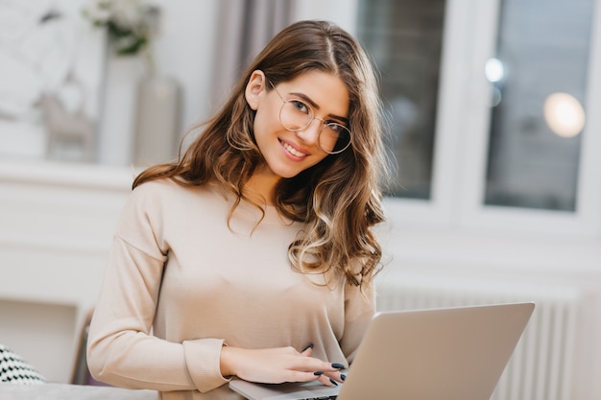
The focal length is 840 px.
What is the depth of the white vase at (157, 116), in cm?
340.6
